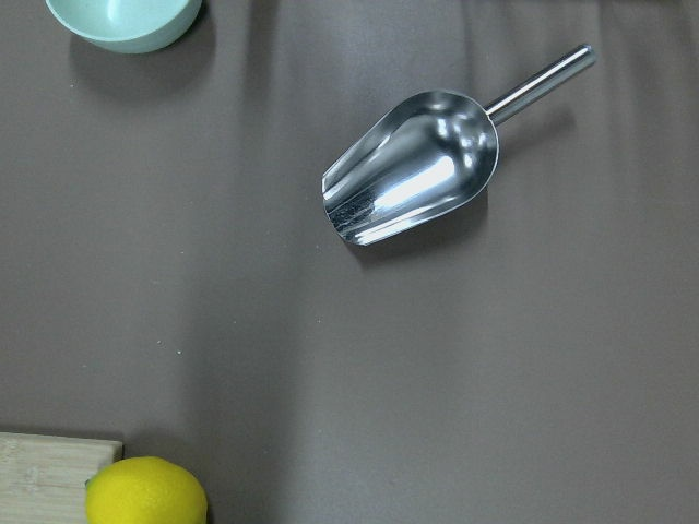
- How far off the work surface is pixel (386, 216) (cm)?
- 2.3 cm.
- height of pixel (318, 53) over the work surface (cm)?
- 0.0 cm.
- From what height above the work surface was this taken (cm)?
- 41.6 cm.
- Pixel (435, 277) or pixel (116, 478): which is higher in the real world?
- Pixel (116, 478).
